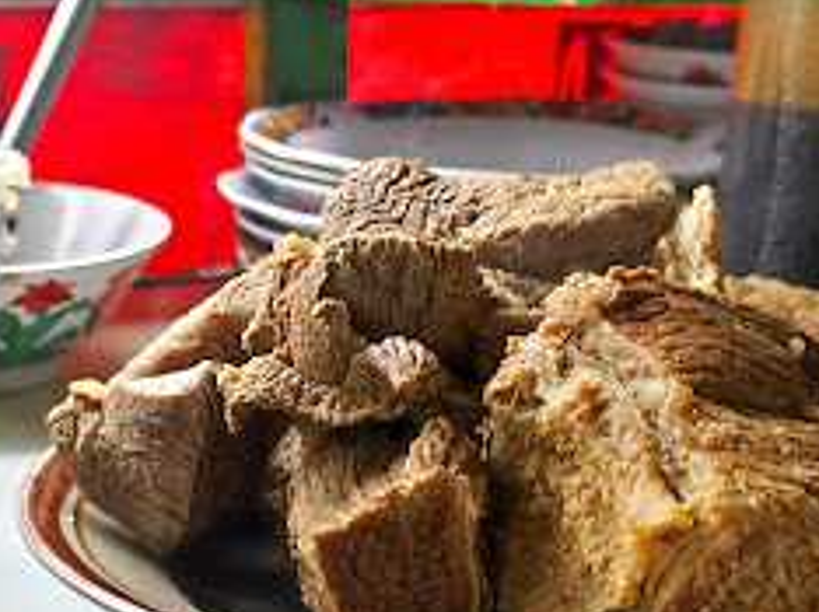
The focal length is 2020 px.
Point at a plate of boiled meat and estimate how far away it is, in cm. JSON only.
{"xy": [540, 463], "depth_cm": 44.4}
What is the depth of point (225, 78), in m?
0.89
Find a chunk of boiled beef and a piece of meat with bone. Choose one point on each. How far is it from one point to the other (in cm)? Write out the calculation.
Chunk of boiled beef: at (512, 215), depth ≈ 54.3 cm
Piece of meat with bone: at (726, 473), depth ≈ 41.3 cm
Difference across the image ≈ 7.7 cm
Depth difference = 54.3 - 41.3 = 13.0 cm
Straight-line distance = √(difference across the image² + depth difference²) = √(7.7² + 13.0²) = 15.1 cm
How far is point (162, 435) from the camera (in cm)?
48.2
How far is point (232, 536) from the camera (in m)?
0.51
